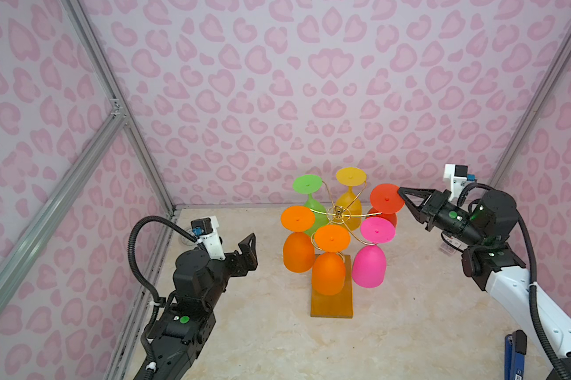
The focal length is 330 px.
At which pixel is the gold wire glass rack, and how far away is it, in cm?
(322, 306), 94.7 cm
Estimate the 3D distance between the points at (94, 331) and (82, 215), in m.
0.308
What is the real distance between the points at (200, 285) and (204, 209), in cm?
70.3
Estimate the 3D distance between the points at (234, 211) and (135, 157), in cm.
36.3
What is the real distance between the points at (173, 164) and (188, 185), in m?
0.097
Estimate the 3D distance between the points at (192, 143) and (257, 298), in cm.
53.8
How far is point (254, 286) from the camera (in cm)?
101.5
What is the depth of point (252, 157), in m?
1.106
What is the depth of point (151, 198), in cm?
114.8
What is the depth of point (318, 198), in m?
1.253
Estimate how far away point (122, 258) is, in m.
0.982
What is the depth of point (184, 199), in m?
1.248
